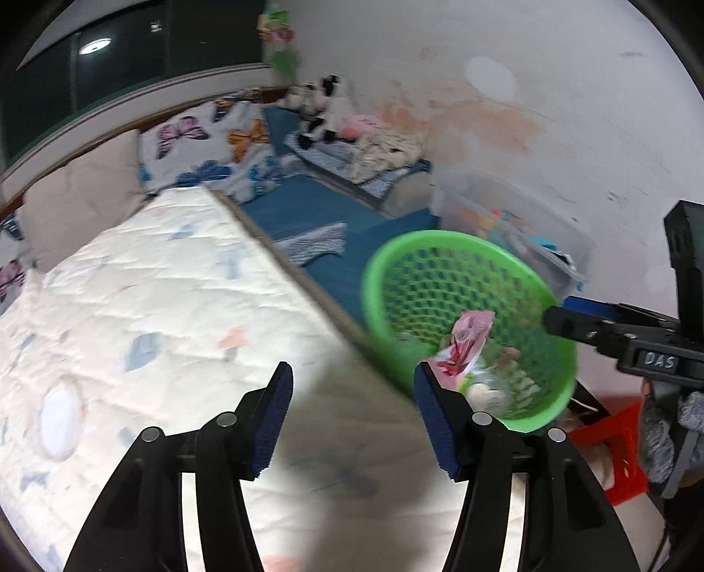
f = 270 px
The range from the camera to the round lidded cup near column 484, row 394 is 31.8 centimetres.
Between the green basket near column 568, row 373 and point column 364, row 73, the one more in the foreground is the green basket near column 568, row 373.
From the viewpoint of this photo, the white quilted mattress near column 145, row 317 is 22.2 centimetres away.
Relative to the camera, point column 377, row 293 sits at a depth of 25.0 centimetres.
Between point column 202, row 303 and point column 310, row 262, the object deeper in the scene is point column 310, row 262.
